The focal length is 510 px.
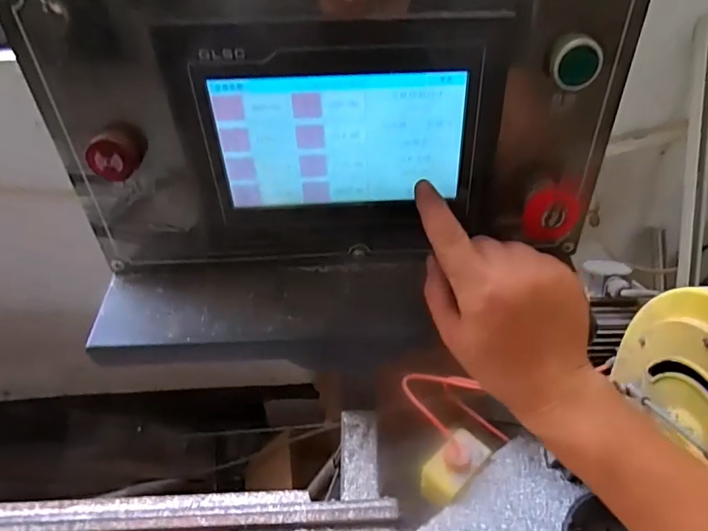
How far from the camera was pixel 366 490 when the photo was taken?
30.73 inches

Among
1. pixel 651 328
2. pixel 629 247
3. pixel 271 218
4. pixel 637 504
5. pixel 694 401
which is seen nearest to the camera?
pixel 637 504

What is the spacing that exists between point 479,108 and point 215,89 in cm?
15.9

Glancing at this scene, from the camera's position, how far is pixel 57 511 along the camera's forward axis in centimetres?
77.2

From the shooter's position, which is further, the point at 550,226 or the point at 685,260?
the point at 685,260

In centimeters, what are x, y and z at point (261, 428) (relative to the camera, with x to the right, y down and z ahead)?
(-25.9, 46.2, 145.9)

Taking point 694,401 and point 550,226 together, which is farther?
point 694,401

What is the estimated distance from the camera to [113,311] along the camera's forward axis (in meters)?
0.38

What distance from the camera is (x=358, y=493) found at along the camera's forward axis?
0.78 metres

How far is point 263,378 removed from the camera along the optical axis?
4.580 feet

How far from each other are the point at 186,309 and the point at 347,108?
184mm

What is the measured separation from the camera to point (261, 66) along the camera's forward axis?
301 millimetres

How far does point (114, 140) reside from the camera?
0.32 m

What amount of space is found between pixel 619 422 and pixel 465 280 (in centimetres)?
11.8

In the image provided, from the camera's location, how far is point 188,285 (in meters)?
0.39

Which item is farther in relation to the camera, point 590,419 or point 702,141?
point 702,141

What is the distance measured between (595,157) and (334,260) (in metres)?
0.20

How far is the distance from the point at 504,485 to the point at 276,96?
0.66 meters

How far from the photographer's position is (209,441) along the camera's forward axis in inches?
57.97

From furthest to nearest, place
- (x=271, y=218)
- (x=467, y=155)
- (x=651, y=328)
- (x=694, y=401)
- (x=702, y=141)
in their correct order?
(x=702, y=141), (x=651, y=328), (x=694, y=401), (x=271, y=218), (x=467, y=155)

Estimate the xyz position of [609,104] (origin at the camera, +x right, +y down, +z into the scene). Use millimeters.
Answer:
(163, -103, 322)

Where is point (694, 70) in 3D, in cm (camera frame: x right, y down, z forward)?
(48.1, -27.5, 70.8)

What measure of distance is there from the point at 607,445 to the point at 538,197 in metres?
0.16
